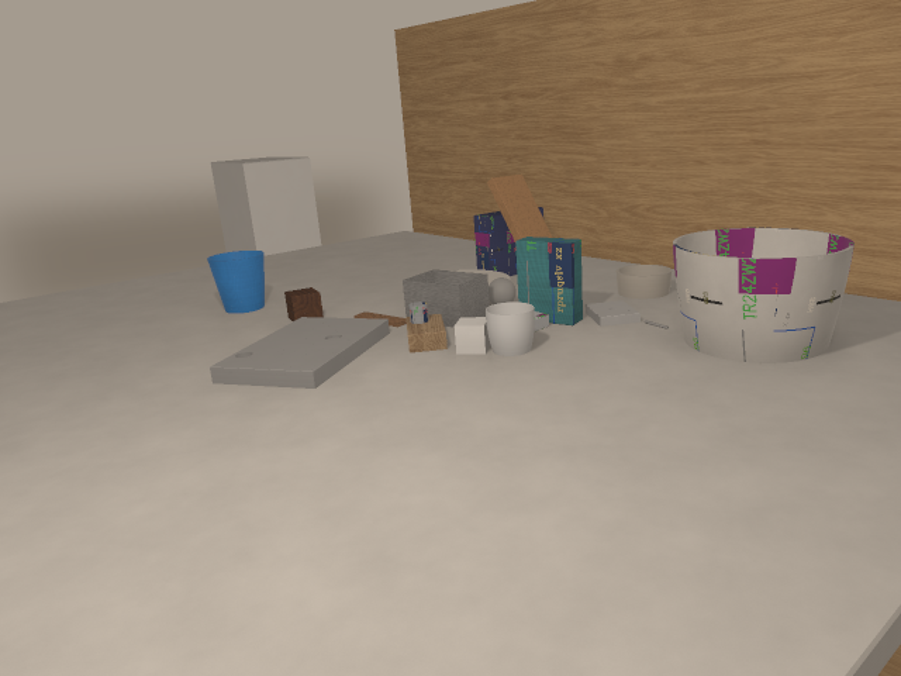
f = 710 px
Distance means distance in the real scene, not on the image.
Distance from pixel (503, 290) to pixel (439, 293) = 4 in
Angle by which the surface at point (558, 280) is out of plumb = 0 degrees
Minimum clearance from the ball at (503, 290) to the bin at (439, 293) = 1 in
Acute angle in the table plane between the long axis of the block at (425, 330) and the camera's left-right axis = 85 degrees
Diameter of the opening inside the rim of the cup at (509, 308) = 2 in
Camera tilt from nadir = 73 degrees
